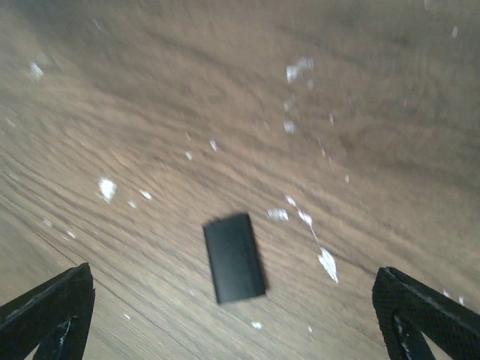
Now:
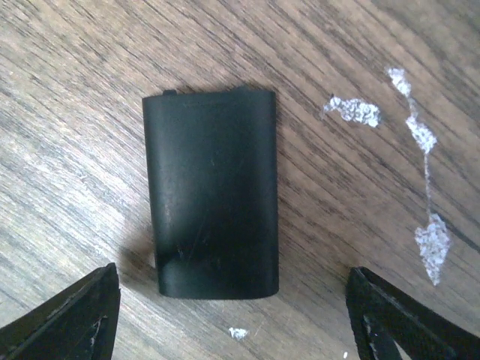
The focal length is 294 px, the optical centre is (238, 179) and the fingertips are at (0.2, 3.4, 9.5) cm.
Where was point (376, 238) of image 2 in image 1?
[303, 264]
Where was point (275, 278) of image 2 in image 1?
[262, 287]
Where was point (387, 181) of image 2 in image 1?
[299, 239]
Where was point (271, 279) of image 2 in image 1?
[260, 288]
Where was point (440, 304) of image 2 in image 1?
[342, 291]
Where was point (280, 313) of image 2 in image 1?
[273, 310]
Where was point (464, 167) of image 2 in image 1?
[327, 227]
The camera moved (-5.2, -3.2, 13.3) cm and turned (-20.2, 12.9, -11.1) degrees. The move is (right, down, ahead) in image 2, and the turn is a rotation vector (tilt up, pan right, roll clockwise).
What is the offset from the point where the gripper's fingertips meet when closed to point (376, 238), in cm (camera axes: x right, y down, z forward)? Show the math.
In image 1: (303, 264)
Lens distortion: small
Corrected for the turn = (303, 264) rotated by (20.2, -12.9, 11.1) degrees = (228, 162)
Disparity in x = 228 − 376 = -148 px
Pixels from centre = 228 − 238 = -10 px
Depth = (focal length × move right − pixels from centre × move ahead) / disparity = (294 × (-5.2) − (-10) × 13.3) / (-148) = (-1528.8 − (-133)) / (-148) = -1395.8 / (-148) = 9.4 cm
Right of the camera = (x − centre x) × depth / focal length = (376 − 238) × 9.4 / 294 = 4.4 cm
Down from the camera = (y − centre y) × depth / focal length = (238 − 179) × 9.4 / 294 = 1.9 cm
From the fingertips = (right, down, depth) − fingertips = (4.4, 1.9, 9.4) − (0.2, 3.4, 9.5) = (4.2, -1.5, -0.1) cm
Between the fingers? maybe
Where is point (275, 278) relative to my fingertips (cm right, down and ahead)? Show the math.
In image 1: (262, 287)
Lens distortion: small
Corrected for the turn = (262, 287) rotated by (20.2, -12.9, 11.1) degrees = (185, 176)
Disparity in y = 176 − 278 = -102 px
Pixels from centre = 176 − 179 = -3 px
Depth = (focal length × move down − pixels from centre × move ahead) / disparity = (294 × (-3.2) − (-3) × 13.3) / (-102) = (-940.8 − (-39.9)) / (-102) = -900.9 / (-102) = 8.8 cm
Right of the camera = (x − centre x) × depth / focal length = (275 − 238) × 8.8 / 294 = 1.1 cm
Down from the camera = (y − centre y) × depth / focal length = (278 − 179) × 8.8 / 294 = 3.0 cm
From the fingertips = (right, down, depth) − fingertips = (1.1, 3.0, 8.8) − (0.2, 3.4, 9.5) = (0.9, -0.4, -0.7) cm
Between the fingers? yes
